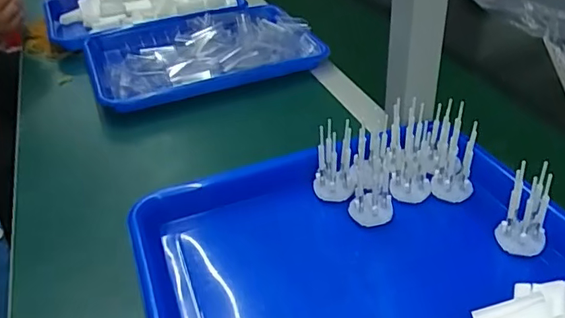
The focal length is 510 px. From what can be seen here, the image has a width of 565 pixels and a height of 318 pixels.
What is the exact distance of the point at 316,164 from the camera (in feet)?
1.622

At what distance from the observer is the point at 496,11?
0.809 meters

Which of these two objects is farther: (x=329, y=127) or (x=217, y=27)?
(x=217, y=27)

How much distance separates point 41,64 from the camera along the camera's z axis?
90.4cm

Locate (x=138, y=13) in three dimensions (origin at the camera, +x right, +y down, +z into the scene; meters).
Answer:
(-0.254, -0.259, 0.933)

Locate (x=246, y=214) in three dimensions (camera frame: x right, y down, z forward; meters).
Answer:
(-0.033, 0.052, 0.484)

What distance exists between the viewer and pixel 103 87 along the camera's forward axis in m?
0.749

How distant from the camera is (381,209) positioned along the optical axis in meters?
0.447

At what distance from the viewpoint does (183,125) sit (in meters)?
0.703

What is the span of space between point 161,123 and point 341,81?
264 mm

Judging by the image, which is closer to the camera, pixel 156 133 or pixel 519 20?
pixel 156 133

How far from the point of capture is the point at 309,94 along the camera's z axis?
71.2cm

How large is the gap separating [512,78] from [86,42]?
0.735 meters

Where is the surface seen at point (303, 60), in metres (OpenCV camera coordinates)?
(0.033, -0.151, 0.776)

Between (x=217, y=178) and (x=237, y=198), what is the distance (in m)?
0.026

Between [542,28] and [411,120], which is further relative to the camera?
[542,28]

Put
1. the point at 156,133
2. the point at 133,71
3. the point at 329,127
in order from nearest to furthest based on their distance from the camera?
the point at 329,127
the point at 156,133
the point at 133,71

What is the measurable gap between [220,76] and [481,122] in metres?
0.479

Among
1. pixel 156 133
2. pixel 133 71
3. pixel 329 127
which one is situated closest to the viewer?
pixel 329 127

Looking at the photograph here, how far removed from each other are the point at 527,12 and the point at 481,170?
0.487 m

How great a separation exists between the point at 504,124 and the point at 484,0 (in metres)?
0.227

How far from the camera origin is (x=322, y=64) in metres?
0.786

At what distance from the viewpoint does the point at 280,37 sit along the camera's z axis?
81.4cm
